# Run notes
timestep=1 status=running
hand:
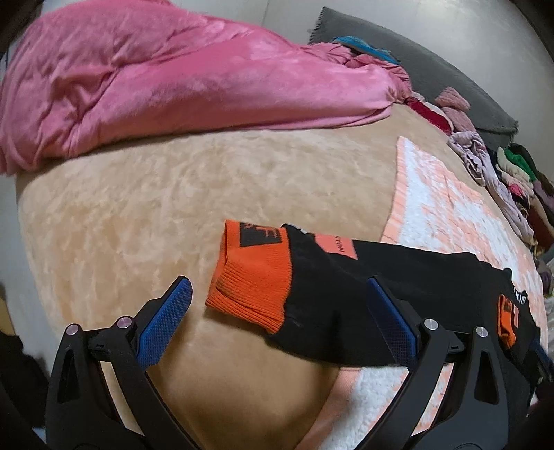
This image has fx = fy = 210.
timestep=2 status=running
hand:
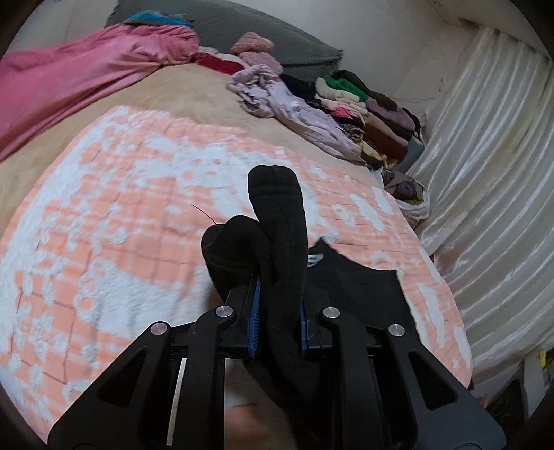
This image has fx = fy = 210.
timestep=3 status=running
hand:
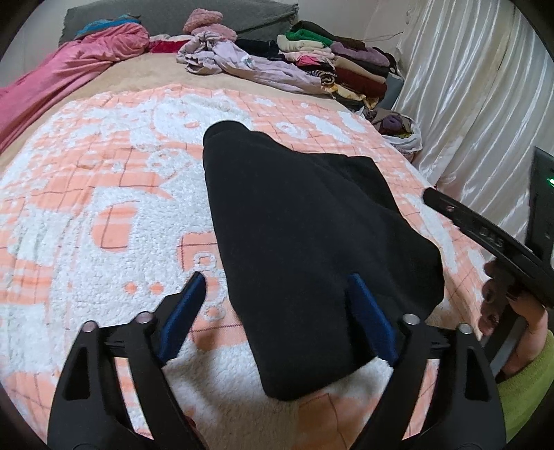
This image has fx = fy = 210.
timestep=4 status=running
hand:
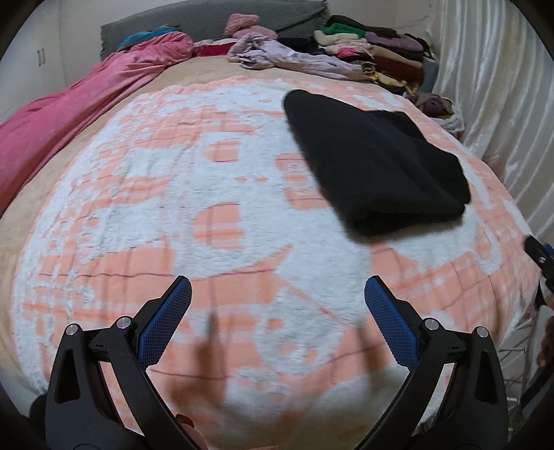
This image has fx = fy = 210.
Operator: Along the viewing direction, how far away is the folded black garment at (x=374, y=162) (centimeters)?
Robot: The folded black garment at (x=374, y=162) sits 18.4 centimetres from the camera.
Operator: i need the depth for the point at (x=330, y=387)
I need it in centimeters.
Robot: From where the picture was taken, the point at (x=330, y=387) is about 10.8 centimetres away.
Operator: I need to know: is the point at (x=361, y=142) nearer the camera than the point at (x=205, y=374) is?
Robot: no
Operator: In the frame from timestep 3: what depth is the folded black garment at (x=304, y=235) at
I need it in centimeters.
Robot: Relative to the camera, the folded black garment at (x=304, y=235) sits at a depth of 14.3 centimetres.
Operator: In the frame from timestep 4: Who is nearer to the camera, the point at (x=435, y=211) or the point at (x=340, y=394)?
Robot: Between the point at (x=340, y=394) and the point at (x=435, y=211), the nearer to the camera turns out to be the point at (x=340, y=394).
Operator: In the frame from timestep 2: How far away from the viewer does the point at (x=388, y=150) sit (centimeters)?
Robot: The camera sees the point at (x=388, y=150) at a depth of 162.2 centimetres.
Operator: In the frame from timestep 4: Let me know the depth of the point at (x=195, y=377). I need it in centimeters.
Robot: The depth of the point at (x=195, y=377) is 10.5 centimetres.
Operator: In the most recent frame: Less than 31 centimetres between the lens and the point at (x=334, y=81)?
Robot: no
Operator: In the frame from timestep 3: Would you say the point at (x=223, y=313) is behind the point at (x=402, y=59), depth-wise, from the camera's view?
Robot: no
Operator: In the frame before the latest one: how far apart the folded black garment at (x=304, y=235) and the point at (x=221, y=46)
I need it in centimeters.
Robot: Taking depth into account, the folded black garment at (x=304, y=235) and the point at (x=221, y=46) are 92.4 centimetres apart.
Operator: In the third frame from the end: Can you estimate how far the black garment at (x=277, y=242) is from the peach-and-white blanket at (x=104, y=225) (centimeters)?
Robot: The peach-and-white blanket at (x=104, y=225) and the black garment at (x=277, y=242) are 22.1 centimetres apart.
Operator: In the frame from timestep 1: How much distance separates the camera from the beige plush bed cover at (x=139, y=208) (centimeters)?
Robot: The beige plush bed cover at (x=139, y=208) sits 17.3 centimetres from the camera.
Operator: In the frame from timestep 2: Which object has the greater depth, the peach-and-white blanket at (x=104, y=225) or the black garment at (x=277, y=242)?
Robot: Measured from the camera, the farther of the peach-and-white blanket at (x=104, y=225) and the black garment at (x=277, y=242) is the peach-and-white blanket.
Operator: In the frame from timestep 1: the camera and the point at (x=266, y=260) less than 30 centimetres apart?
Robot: yes
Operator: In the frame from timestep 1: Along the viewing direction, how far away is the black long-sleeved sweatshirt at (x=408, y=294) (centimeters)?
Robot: The black long-sleeved sweatshirt at (x=408, y=294) appears at a camera distance of 15.9 centimetres.
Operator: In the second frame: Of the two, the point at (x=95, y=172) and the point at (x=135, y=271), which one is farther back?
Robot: For the point at (x=95, y=172) versus the point at (x=135, y=271), the deeper object is the point at (x=95, y=172).
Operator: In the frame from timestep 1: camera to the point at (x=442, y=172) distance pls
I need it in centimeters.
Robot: Looking through the camera, the point at (x=442, y=172) is about 43.7 centimetres away.
